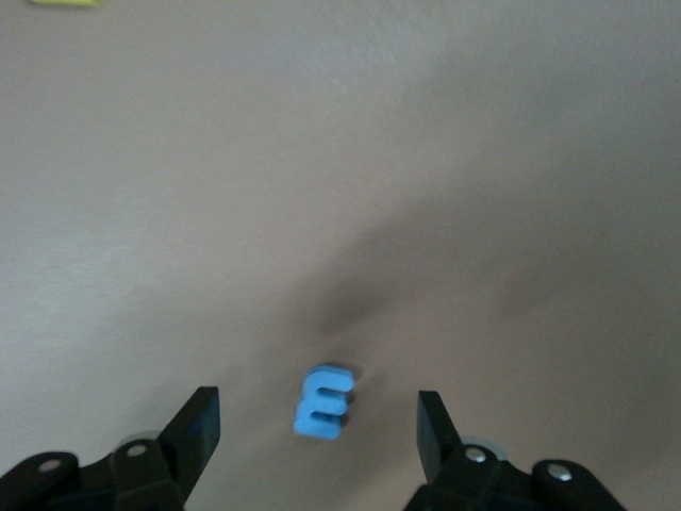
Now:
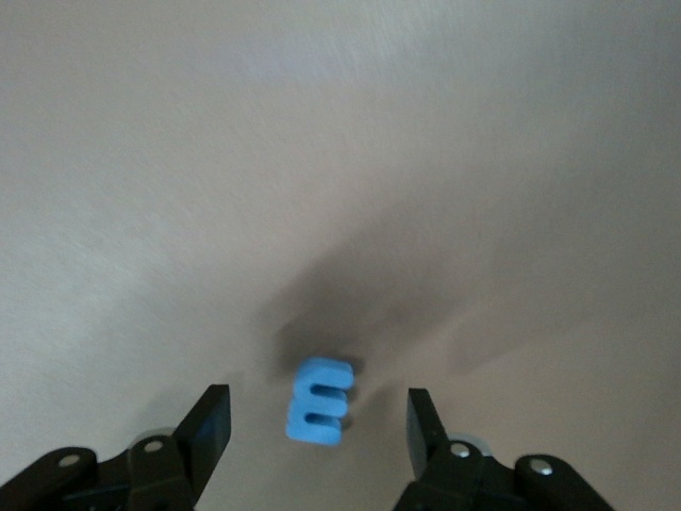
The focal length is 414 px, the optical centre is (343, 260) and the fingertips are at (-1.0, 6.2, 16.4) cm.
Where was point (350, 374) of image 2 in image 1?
[350, 378]
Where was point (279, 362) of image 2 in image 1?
[280, 365]
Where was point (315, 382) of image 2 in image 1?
[319, 385]
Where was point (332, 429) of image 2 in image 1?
[336, 426]
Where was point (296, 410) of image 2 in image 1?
[299, 408]
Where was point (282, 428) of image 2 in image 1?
[284, 424]
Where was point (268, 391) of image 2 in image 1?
[269, 390]
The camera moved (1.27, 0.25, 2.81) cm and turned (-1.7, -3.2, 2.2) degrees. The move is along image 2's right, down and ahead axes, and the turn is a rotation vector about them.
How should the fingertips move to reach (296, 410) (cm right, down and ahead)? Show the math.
Same point in image 1: (299, 408)
Lens distortion: small
Corrected for the turn = (299, 408) rotated by (1.7, 3.2, -2.2) degrees = (328, 395)
Disparity in x = 328 - 296 = 32 px
Pixels from centre = 328 - 343 = -15 px
Depth = (focal length · move right - pixels from centre · move ahead) / disparity = (414 · 1.27 - (-15) · 2.81) / 32 = (525.78 - (-42.15)) / 32 = 567.93 / 32 = 17.7 cm
Right of the camera = (x - centre x) · depth / focal length = (296 - 343) · 17.7 / 414 = -2.0 cm
Down from the camera = (y - centre y) · depth / focal length = (410 - 260) · 17.7 / 414 = 6.4 cm
From the fingertips = (right, down, depth) - fingertips = (-2.0, 6.4, 17.7) - (-1.0, 6.2, 16.4) = (-1.0, 0.2, 1.3) cm
Would closing now pinch that exact spot? maybe
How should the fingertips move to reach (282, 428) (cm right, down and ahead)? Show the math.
Same point in image 1: (284, 424)
Lens distortion: small
Corrected for the turn = (284, 424) rotated by (1.7, 3.2, -2.2) degrees = (314, 411)
Disparity in x = 314 - 282 = 32 px
Pixels from centre = 314 - 343 = -29 px
Depth = (focal length · move right - pixels from centre · move ahead) / disparity = (414 · 1.27 - (-29) · 2.81) / 32 = (525.78 - (-81.49)) / 32 = 607.27 / 32 = 19.0 cm
Right of the camera = (x - centre x) · depth / focal length = (282 - 343) · 19.0 / 414 = -2.8 cm
Down from the camera = (y - centre y) · depth / focal length = (428 - 260) · 19.0 / 414 = 7.7 cm
From the fingertips = (right, down, depth) - fingertips = (-2.8, 7.7, 19.0) - (-1.0, 6.2, 16.4) = (-1.8, 1.5, 2.6) cm
Would closing now pinch that exact spot? no
